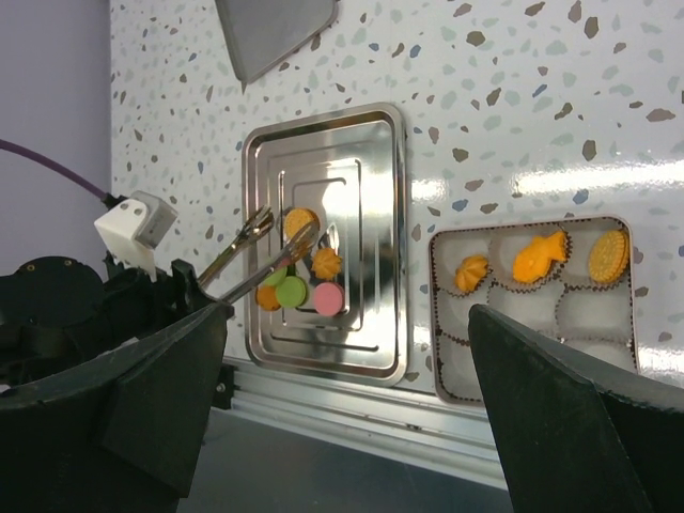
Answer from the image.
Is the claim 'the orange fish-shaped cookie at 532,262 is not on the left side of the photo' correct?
yes
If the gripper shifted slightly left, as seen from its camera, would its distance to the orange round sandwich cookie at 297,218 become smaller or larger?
smaller
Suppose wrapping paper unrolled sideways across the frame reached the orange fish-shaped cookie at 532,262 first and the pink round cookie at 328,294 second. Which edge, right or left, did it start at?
right
